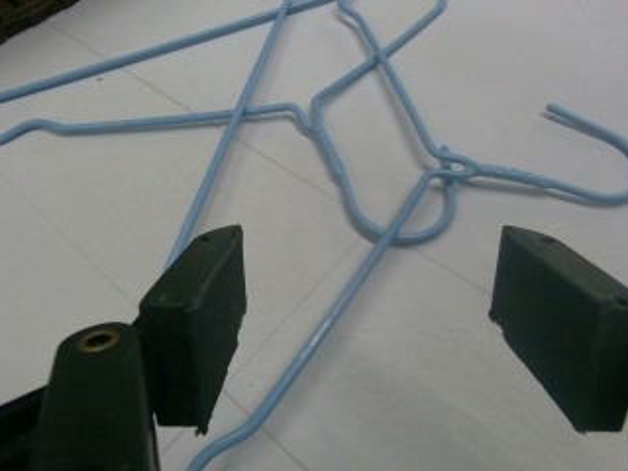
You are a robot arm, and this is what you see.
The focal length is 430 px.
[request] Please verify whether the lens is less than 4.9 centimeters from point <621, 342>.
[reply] no
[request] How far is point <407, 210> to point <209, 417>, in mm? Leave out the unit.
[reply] 132
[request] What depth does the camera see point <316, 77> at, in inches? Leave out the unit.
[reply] 9.7
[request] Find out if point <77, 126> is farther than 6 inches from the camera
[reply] yes
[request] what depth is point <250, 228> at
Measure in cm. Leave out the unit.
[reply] 19.2
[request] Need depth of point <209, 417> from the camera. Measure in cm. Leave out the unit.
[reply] 7.6
